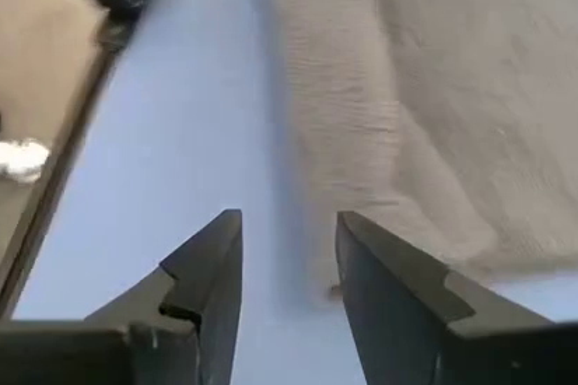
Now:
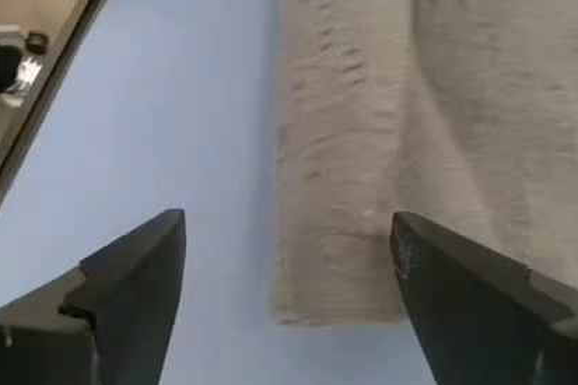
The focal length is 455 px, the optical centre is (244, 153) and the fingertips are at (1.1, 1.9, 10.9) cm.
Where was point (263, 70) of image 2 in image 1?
[264, 110]
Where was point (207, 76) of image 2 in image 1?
[217, 119]
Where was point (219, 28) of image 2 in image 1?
[220, 79]
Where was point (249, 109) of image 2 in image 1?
[257, 142]
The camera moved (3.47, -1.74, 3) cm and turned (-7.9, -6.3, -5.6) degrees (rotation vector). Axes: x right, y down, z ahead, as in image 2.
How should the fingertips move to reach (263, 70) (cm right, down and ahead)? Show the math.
In image 1: (264, 110)
Lens distortion: small
With the camera's turn undone = (264, 110) rotated by (7.9, 6.3, 5.6) degrees = (323, 49)
Shift in x = 323 - 263 = 60 px
Pixels from centre = 323 - 244 = 79 px
Depth = (focal length · move right - pixels from centre · move ahead) / shift = (455 · 3.47 - 79 · 3) / 60 = (1578.85 - 237) / 60 = 1341.85 / 60 = 22.4 cm
Right of the camera = (x - centre x) · depth / focal length = (263 - 244) · 22.4 / 455 = 0.9 cm
Down from the camera = (y - centre y) · depth / focal length = (70 - 153) · 22.4 / 455 = -4.1 cm
Offset = (right, down, depth) - fingertips = (0.9, -4.1, 22.4) - (1.1, 1.9, 10.9) = (-0.2, -6.0, 11.5) cm
Between the fingers? no
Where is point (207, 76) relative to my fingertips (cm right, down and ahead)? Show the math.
In image 1: (217, 119)
Lens distortion: small
With the camera's turn undone = (217, 119) rotated by (7.9, 6.3, 5.6) degrees = (274, 55)
Shift in x = 274 - 207 = 67 px
Pixels from centre = 274 - 244 = 30 px
Depth = (focal length · move right - pixels from centre · move ahead) / shift = (455 · 3.47 - 30 · 3) / 67 = (1578.85 - 90) / 67 = 1488.85 / 67 = 22.2 cm
Right of the camera = (x - centre x) · depth / focal length = (207 - 244) · 22.2 / 455 = -1.8 cm
Down from the camera = (y - centre y) · depth / focal length = (76 - 153) · 22.2 / 455 = -3.8 cm
Offset = (right, down, depth) - fingertips = (-1.8, -3.8, 22.2) - (1.1, 1.9, 10.9) = (-2.9, -5.7, 11.3) cm
Between the fingers? no
